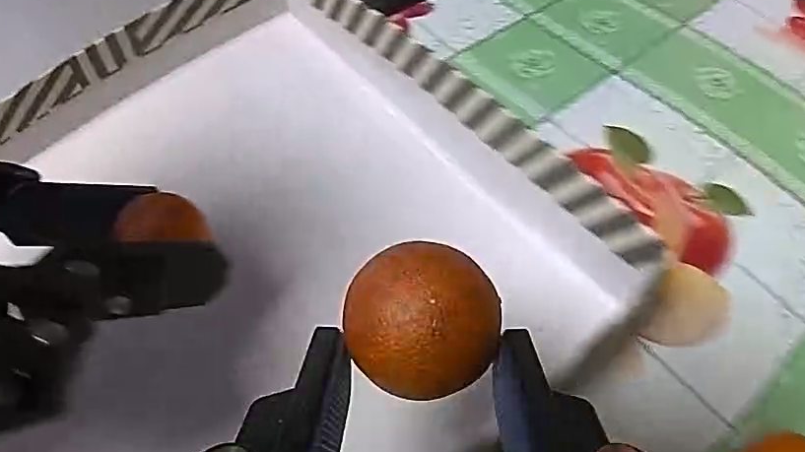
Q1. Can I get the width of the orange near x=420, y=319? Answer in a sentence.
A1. That'd be about 3.1cm.

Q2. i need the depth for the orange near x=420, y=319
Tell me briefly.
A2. About 11.1cm.

